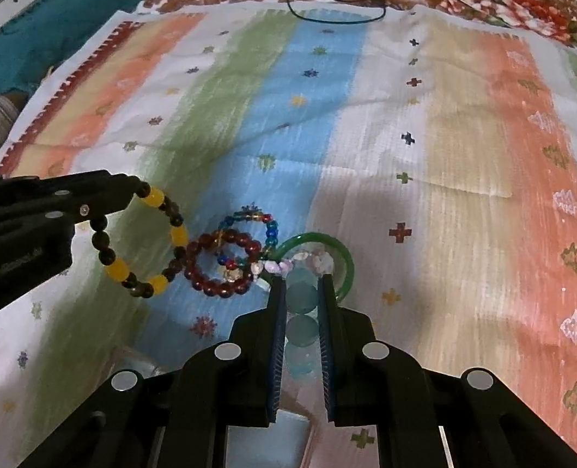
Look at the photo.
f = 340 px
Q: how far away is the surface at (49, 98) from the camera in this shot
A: Roughly 52.3 cm from the viewpoint.
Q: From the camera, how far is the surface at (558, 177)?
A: Approximately 28.1 cm.
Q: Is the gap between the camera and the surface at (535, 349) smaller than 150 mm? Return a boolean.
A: False
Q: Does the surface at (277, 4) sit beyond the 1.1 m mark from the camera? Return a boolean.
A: False
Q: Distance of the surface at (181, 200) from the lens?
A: The camera is 33.7 cm from the surface at (181, 200).
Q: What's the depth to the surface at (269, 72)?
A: It's about 43.2 cm away.
